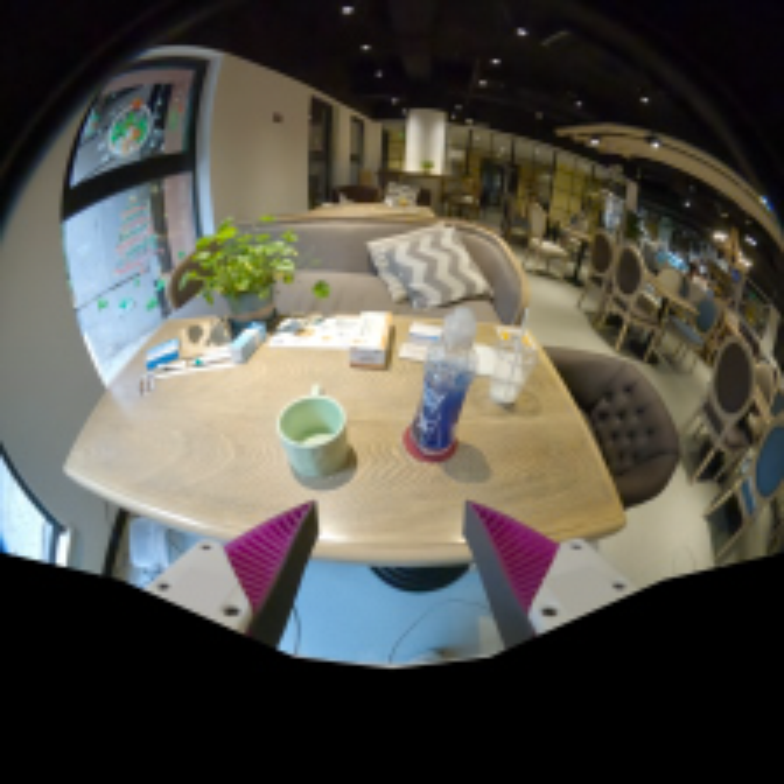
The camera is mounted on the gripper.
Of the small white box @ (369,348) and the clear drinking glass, the small white box is less tall.
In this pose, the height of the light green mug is 0.079 m.
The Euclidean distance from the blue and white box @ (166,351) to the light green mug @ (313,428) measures 0.497 m.
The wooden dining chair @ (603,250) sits 2.245 m from the camera.
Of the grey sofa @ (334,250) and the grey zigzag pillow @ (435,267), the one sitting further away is the grey sofa.
